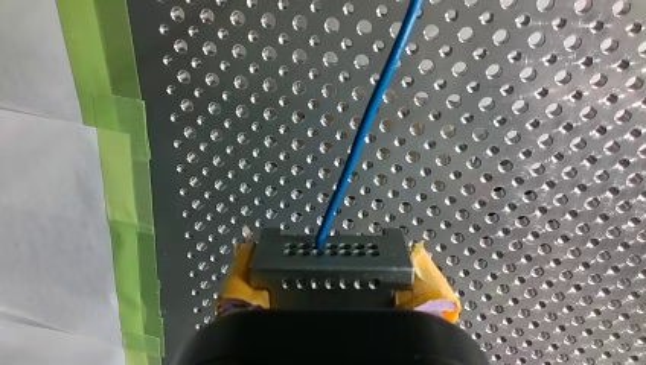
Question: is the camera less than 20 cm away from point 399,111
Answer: No.

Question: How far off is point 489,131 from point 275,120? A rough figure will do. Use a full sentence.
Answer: Measured point to point, point 275,120 and point 489,131 are 14 cm apart.

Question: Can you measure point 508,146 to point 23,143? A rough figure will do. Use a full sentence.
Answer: Measured point to point, point 508,146 and point 23,143 are 36 cm apart.

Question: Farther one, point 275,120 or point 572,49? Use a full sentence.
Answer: As for point 275,120 and point 572,49, the farther away is point 275,120.

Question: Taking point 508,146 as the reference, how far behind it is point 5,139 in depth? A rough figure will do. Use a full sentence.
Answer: The additional distance from the camera to point 5,139, beyond point 508,146, is 7 cm.

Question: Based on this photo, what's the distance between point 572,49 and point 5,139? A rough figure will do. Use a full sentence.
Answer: Point 572,49 and point 5,139 are 41 cm apart.

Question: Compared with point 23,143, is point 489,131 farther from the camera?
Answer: No.

